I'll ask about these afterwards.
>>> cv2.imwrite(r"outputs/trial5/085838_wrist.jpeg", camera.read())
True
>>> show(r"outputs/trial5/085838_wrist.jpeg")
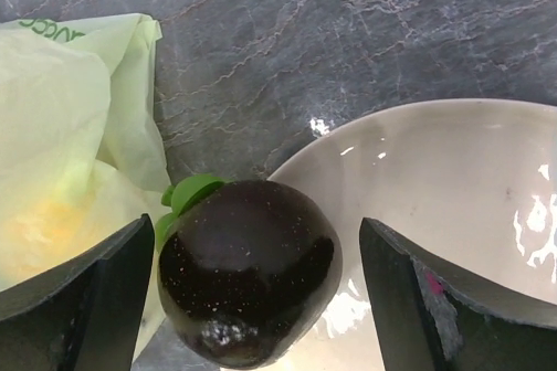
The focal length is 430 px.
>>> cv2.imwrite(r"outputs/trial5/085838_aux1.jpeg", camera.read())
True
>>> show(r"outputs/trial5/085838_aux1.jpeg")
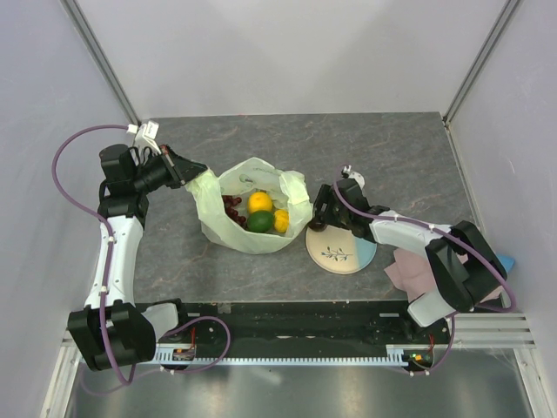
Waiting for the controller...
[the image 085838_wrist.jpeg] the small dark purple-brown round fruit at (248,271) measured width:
6.3 centimetres
